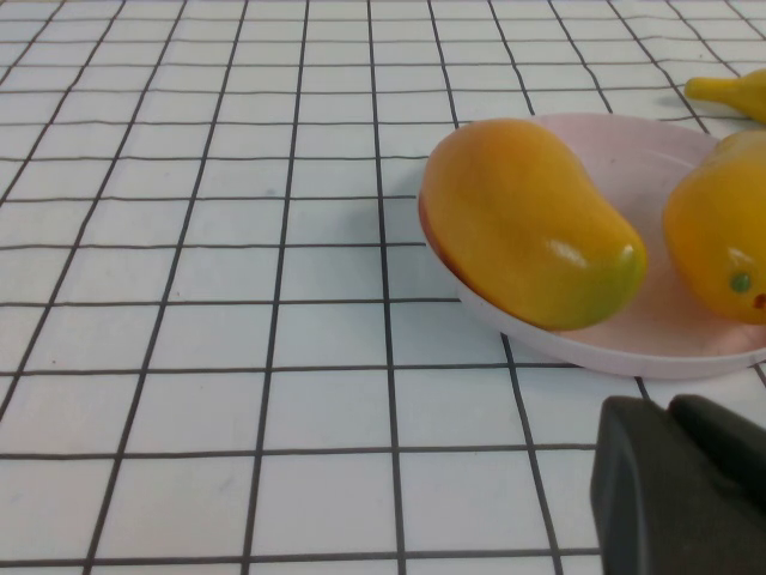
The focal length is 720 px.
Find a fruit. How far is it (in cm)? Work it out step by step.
Position in the image: (515, 215)
Opposite edges: (461, 279), (589, 178)
Apparent span = √((589 − 461)² + (279 − 178)²) = 163 px
Physical span ≈ 6.2 cm
Distance = focal length × physical span ÷ apparent span = 720 × 6.2 ÷ 163 = 27.4 cm
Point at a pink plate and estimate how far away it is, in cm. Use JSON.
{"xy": [663, 336], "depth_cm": 29.7}
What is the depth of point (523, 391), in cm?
27.8
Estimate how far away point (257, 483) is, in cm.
24.8
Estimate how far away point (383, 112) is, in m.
0.45
